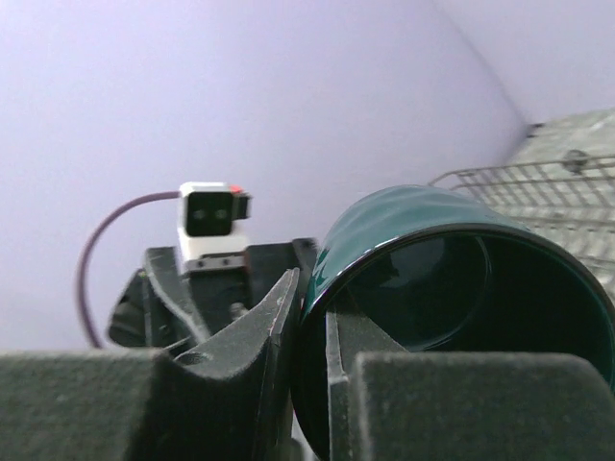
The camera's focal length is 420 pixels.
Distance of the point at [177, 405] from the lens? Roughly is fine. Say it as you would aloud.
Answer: Forty-two millimetres.
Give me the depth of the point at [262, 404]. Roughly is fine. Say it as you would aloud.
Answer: Seventy millimetres.
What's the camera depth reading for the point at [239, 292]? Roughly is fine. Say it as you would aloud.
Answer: Three hundred thirty-six millimetres.
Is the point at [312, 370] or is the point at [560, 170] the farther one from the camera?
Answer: The point at [560, 170].
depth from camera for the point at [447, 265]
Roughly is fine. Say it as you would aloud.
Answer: One hundred sixty-nine millimetres.
